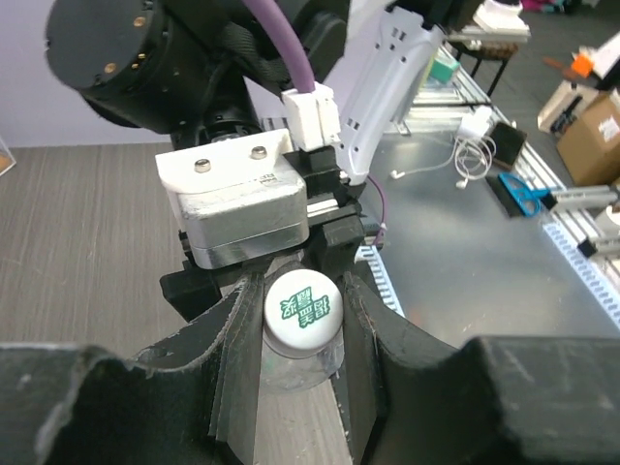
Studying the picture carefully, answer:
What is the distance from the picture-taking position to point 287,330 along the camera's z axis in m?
0.133

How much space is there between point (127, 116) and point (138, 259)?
15.87 inches

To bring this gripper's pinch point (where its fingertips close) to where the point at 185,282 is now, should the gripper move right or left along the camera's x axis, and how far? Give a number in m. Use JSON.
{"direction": "left", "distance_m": 0.053}

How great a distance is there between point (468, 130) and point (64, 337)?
78.1 centimetres

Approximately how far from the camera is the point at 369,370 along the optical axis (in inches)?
3.36

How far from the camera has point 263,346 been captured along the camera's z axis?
5.67 inches

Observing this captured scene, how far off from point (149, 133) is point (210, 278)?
0.613m

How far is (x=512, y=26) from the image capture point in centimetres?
118.6

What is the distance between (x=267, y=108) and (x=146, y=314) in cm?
47.2

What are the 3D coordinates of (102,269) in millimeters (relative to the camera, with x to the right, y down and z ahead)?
(-286, 48, 517)

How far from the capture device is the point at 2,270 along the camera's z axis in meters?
0.495

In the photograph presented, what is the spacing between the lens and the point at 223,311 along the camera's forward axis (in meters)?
0.102

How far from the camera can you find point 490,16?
3.882ft

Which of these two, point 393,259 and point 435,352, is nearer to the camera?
point 435,352

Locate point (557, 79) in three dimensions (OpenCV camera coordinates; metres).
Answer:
(1.792, -1.123, 2.732)

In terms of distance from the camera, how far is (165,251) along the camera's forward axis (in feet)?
1.804

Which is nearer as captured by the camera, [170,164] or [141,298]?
[170,164]

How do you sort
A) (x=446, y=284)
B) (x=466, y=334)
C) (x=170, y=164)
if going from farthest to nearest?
1. (x=446, y=284)
2. (x=466, y=334)
3. (x=170, y=164)

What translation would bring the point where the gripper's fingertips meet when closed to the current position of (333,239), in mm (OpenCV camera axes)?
(14, -16, 37)

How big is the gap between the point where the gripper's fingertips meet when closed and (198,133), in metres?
0.102

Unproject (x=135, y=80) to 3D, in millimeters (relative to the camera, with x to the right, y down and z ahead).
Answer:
(-72, -63, 154)

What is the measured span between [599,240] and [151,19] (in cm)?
77.2

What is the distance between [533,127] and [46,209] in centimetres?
251.4

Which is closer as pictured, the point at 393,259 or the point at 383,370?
the point at 383,370

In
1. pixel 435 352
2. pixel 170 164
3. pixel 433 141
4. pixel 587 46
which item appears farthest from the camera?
pixel 587 46

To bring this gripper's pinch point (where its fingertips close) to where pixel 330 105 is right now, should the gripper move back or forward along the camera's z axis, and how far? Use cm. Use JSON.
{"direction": "back", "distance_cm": 1.8}

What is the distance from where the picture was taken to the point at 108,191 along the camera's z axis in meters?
0.603
